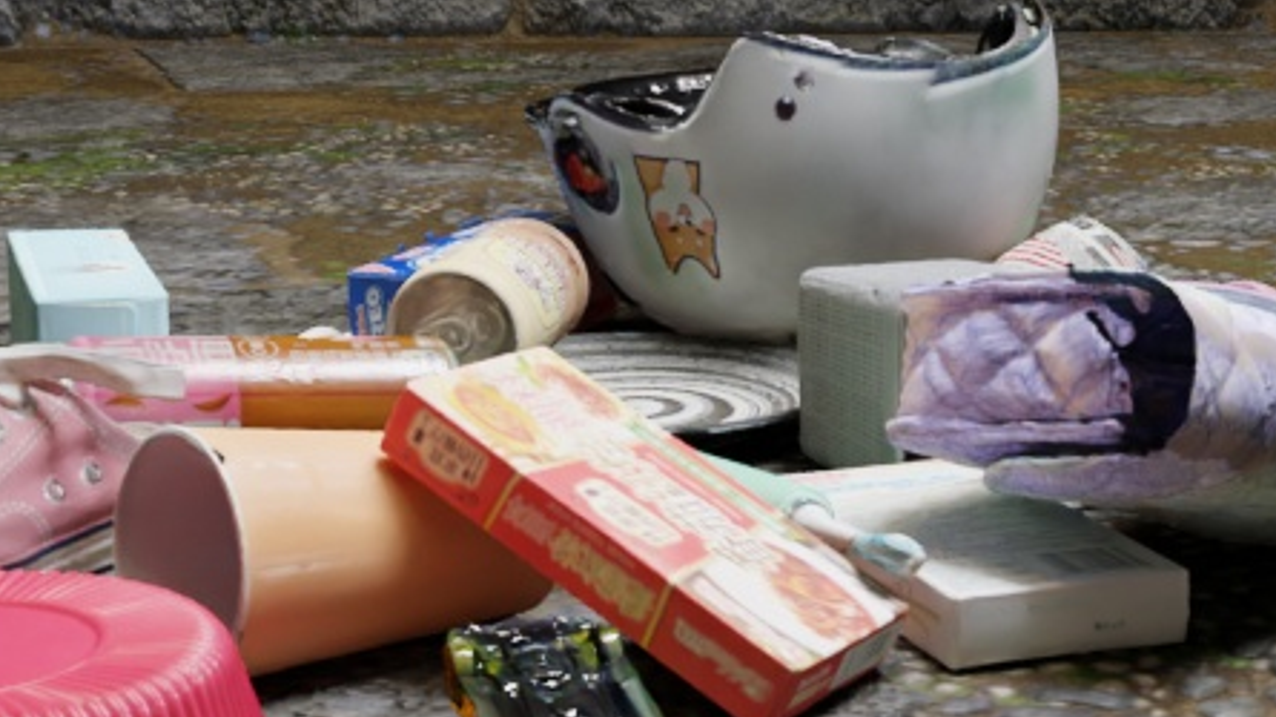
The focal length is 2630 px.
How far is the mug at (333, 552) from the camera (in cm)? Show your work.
Endpoints: (116, 571), (536, 571)
Physical size ≈ 12.9 cm
Size in the image = 536 - 116 = 420 px
Distance = focal length · physical size / size in the image = 2630 · 12.9 / 420 = 80.8 cm
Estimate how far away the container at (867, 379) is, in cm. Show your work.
Endpoints: (896, 261), (896, 463)
Physical size ≈ 7.9 cm
Size in the image = 463 - 261 = 202 px
Distance = focal length · physical size / size in the image = 2630 · 7.9 / 202 = 102.9 cm
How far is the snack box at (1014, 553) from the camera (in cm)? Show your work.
Endpoints: (789, 474), (1189, 630)
Physical size ≈ 14.4 cm
Size in the image = √((1189 - 789)² + (630 - 474)²) = 429 px
Distance = focal length · physical size / size in the image = 2630 · 14.4 / 429 = 88.3 cm
